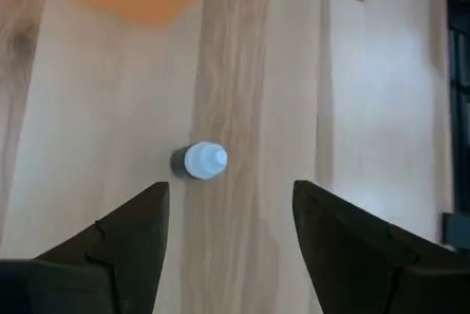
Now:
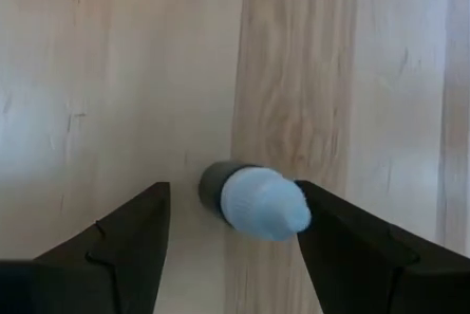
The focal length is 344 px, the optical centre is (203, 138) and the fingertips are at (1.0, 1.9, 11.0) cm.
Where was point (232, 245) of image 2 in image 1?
[189, 193]
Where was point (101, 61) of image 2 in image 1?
[117, 87]
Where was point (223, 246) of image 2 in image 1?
[184, 192]
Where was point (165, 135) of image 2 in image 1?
[151, 132]
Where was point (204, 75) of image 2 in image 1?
[174, 98]
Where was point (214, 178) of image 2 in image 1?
[179, 152]
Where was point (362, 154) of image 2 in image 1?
[268, 148]
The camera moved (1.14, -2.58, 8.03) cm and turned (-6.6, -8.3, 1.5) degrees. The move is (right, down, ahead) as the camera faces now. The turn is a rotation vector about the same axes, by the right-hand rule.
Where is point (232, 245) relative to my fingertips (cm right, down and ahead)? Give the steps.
Same point in image 1: (189, 193)
Lens distortion: small
With the camera's turn undone = (189, 193) rotated by (6.6, 8.3, -1.5) degrees = (240, 153)
Shift in y = 153 − 245 = -92 px
Pixels from centre = 153 − 138 = 15 px
Depth = (focal length × move down − pixels from centre × move ahead) ÷ shift = (344 × (-2.58) − 15 × 8.03) ÷ (-92) = (-887.52 − 120.45) ÷ (-92) = -1007.97 ÷ (-92) = 11.0 cm
Right of the camera = (x − centre x) × depth ÷ focal length = (232 − 203) × 11.0 ÷ 344 = 0.9 cm
Down from the camera = (y − centre y) × depth ÷ focal length = (245 − 138) × 11.0 ÷ 344 = 3.4 cm
Offset = (right, down, depth) − fingertips = (0.9, 3.4, 11.0) − (1.0, 1.9, 11.0) = (-0.1, 1.5, 0.0) cm
Between the fingers? maybe
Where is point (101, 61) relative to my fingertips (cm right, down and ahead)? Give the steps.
Same point in image 1: (117, 87)
Lens distortion: small
With the camera's turn undone = (117, 87) rotated by (6.6, 8.3, -1.5) degrees = (165, 49)
Shift in x = 165 − 101 = 64 px
Pixels from centre = 165 − 203 = -38 px
Depth = (focal length × move right − pixels from centre × move ahead) ÷ shift = (344 × 1.14 − (-38) × 8.03) ÷ 64 = (392.16 − (-305.14)) ÷ 64 = 697.3 ÷ 64 = 10.9 cm
Right of the camera = (x − centre x) × depth ÷ focal length = (101 − 203) × 10.9 ÷ 344 = -3.2 cm
Down from the camera = (y − centre y) × depth ÷ focal length = (61 − 138) × 10.9 ÷ 344 = -2.4 cm
Offset = (right, down, depth) − fingertips = (-3.2, -2.4, 10.9) − (1.0, 1.9, 11.0) = (-4.2, -4.3, -0.1) cm
Between the fingers? no
